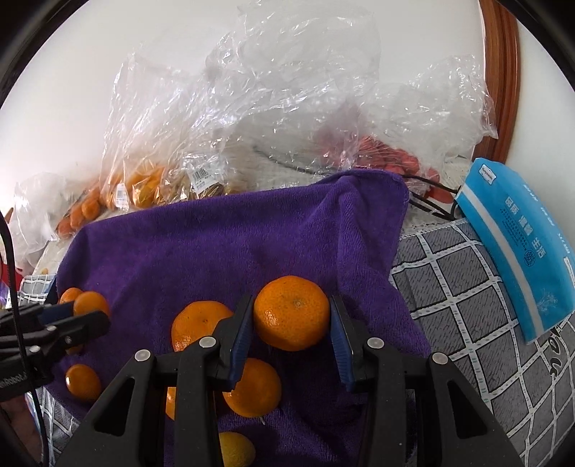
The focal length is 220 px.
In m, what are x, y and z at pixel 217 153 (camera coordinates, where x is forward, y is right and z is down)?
(0.205, -0.076, -0.094)

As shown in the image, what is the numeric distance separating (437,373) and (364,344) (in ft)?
0.10

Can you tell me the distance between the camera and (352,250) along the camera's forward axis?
13.1 centimetres

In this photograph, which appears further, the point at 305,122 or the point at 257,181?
the point at 257,181

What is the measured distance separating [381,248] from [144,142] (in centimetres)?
31.9

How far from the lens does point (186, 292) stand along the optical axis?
157 mm

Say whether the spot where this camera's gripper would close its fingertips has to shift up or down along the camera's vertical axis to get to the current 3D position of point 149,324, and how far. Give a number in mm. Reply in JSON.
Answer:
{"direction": "down", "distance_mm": 26}

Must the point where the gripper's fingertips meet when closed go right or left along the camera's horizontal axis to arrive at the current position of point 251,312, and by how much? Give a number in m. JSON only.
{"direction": "left", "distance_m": 0.021}

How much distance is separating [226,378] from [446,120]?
0.33 m

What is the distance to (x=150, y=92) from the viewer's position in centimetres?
19.1

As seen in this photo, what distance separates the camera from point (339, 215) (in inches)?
6.14

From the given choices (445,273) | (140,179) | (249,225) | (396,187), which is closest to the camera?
(445,273)

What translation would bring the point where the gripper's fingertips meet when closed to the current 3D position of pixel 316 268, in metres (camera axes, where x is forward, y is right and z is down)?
(0.027, 0.016, -0.020)

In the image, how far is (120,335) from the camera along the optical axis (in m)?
0.13

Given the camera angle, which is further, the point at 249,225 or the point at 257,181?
the point at 257,181

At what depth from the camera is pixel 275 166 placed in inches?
8.55

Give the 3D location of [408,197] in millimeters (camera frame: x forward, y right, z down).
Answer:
(168, 99, -40)

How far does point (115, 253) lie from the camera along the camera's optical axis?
19.6 centimetres

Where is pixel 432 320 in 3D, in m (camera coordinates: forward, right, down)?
(0.121, 0.095, 0.051)

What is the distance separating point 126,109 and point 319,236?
307mm

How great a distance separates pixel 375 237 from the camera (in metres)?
0.15

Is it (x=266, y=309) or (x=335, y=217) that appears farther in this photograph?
(x=335, y=217)

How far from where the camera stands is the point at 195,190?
22.3cm

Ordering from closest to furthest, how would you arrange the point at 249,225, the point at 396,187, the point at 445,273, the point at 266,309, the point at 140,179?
the point at 266,309, the point at 445,273, the point at 396,187, the point at 249,225, the point at 140,179

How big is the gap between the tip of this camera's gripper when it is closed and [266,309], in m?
0.03

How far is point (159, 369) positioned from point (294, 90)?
7.65 inches

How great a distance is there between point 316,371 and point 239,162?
0.641 ft
